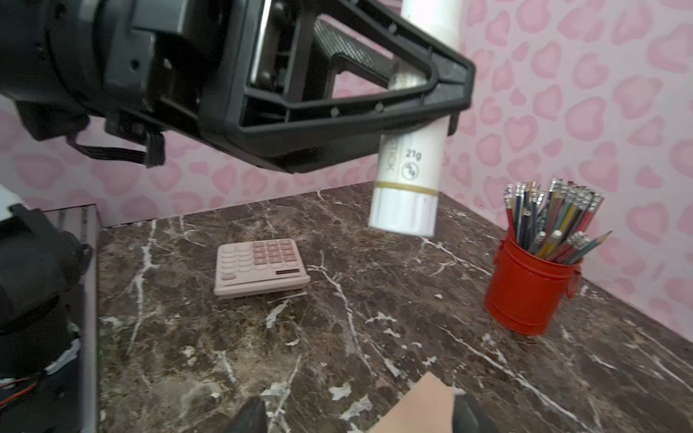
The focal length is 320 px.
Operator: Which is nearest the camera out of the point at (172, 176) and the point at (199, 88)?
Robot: It looks like the point at (199, 88) is nearer.
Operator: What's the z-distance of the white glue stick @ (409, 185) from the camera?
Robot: Its depth is about 0.113 metres.
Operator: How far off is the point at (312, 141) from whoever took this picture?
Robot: Its depth is about 0.110 metres.
